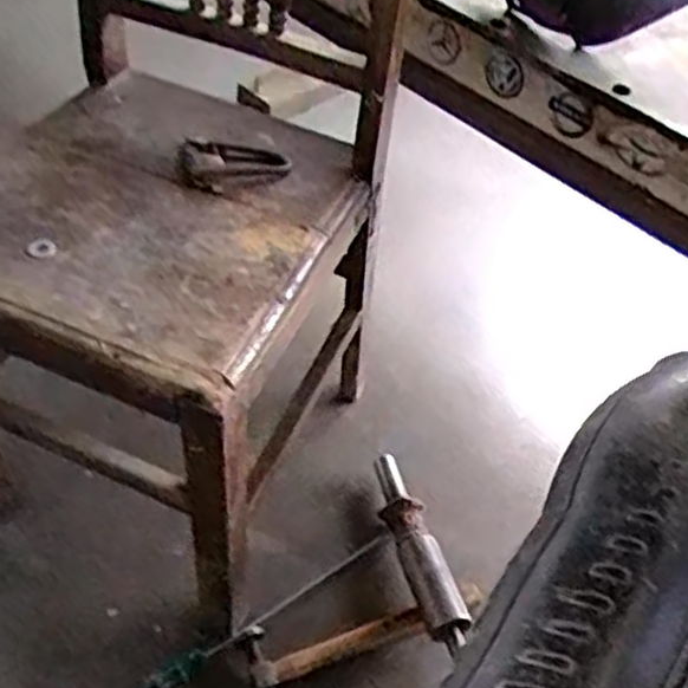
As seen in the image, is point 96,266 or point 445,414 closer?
point 96,266

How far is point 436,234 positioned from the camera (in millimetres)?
1398

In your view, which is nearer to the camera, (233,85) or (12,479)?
(12,479)

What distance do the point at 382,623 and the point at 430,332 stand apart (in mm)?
511

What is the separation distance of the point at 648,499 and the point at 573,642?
3.8cm

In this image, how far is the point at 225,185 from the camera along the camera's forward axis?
0.876 meters

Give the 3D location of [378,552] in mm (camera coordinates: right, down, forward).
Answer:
(46, 274, 1089)

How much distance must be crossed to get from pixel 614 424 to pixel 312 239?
0.639 m

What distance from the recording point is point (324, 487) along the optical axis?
1.174 metres

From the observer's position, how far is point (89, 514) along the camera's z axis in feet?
3.330

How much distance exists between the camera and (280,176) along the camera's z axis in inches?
35.56

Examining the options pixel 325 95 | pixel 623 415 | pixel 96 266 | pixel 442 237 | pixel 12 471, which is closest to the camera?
pixel 623 415

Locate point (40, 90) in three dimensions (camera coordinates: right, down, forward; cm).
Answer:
(-31.3, -26.1, 88.9)

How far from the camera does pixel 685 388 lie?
216 mm

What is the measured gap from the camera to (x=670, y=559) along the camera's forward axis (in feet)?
0.621

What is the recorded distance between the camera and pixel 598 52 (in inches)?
34.56

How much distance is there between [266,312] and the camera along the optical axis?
0.758 m

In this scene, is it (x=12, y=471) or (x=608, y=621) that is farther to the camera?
(x=12, y=471)

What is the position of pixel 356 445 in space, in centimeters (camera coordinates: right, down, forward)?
(1.8, 14.9, 122.7)

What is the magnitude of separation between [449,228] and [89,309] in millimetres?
790

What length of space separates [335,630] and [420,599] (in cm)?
11.0

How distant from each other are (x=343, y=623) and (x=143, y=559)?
0.871 feet

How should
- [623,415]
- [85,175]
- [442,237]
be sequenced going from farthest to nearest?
[442,237], [85,175], [623,415]
